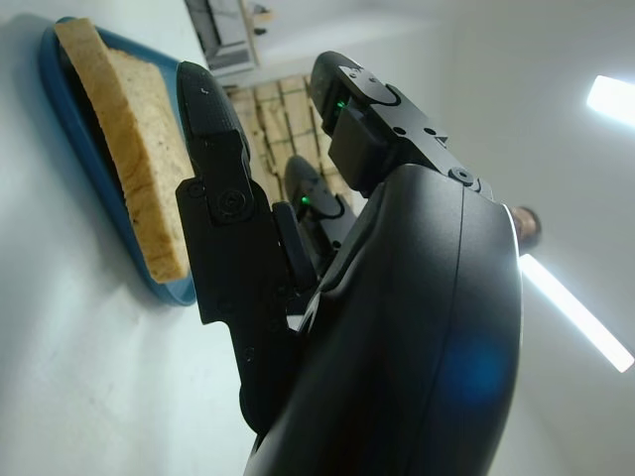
Looking through the camera, the spot at <197, 422> is about 20 cm away.
The bread at <129, 150> and the spot at <197, 422> sit about 18 cm from each other.
Seen from the camera, the spot at <61, 447> lies at a depth of 10 cm.
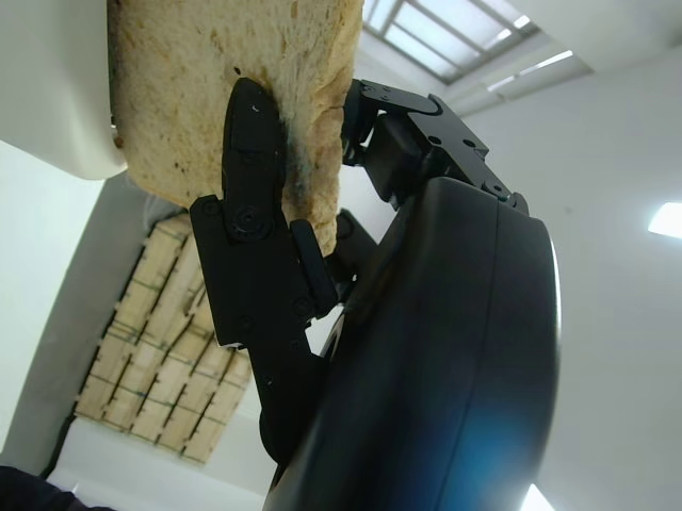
Looking through the camera, the spot at <95, 37> is about 11 cm away.
The spot at <32, 185> and the spot at <95, 37> sit about 34 cm from each other.
Seen from the camera, the spot at <23, 361> lies at a depth of 49 cm.
